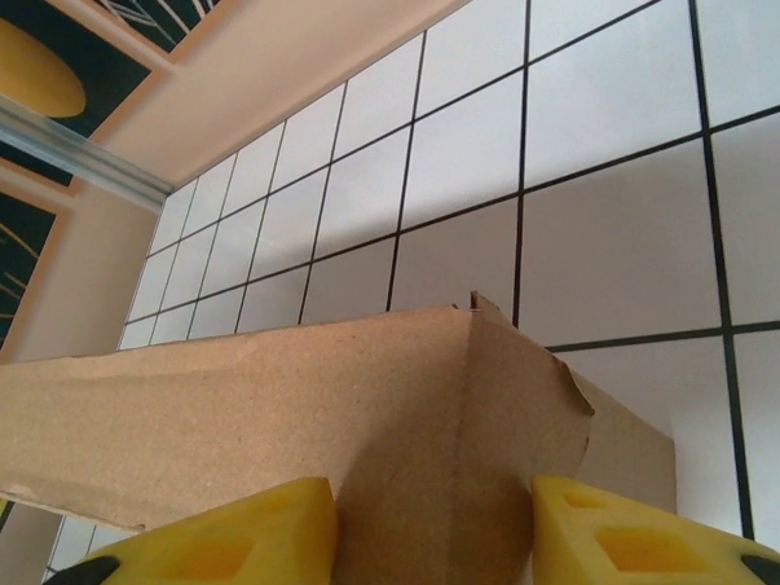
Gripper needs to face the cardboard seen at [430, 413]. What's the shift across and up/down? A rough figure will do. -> Right: 0 centimetres / up: 2 centimetres
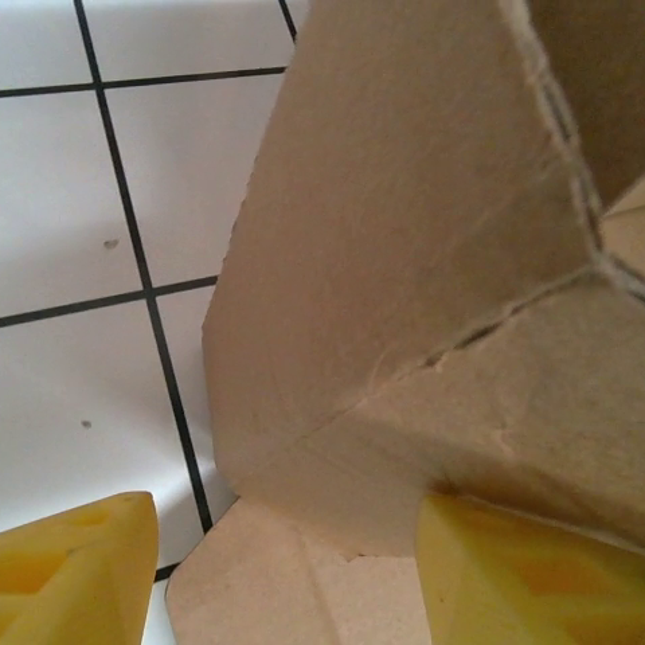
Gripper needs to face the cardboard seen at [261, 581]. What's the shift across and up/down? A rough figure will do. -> Left: 1 centimetre / down: 9 centimetres
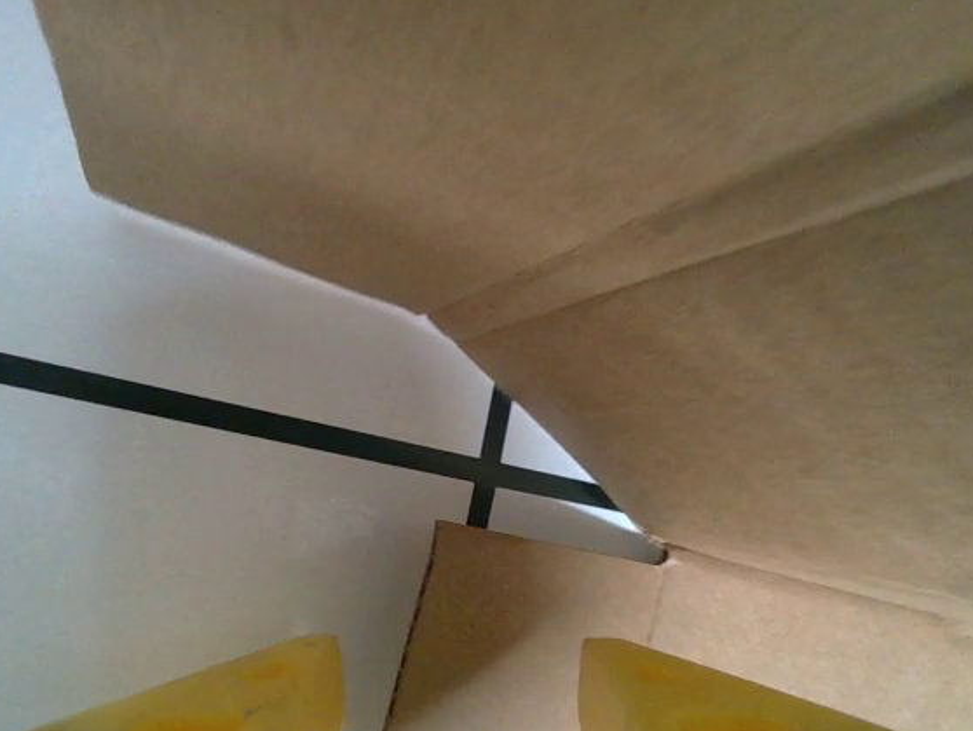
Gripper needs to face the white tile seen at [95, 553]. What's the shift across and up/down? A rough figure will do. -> Left: 5 centimetres / up: 1 centimetre
